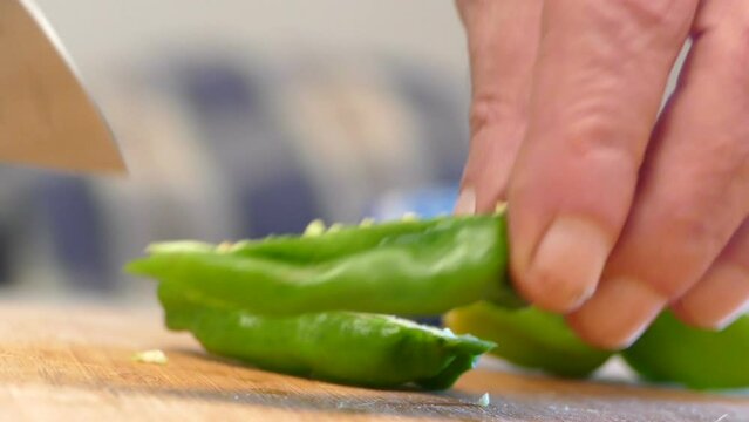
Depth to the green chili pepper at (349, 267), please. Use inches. 11.7
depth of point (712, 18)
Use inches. 12.4
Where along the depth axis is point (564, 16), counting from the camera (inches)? 12.1
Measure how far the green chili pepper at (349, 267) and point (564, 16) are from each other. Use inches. 2.2
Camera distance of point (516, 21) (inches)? 14.1
